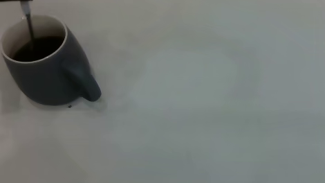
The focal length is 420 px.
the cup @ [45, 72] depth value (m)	0.523
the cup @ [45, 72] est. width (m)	0.095
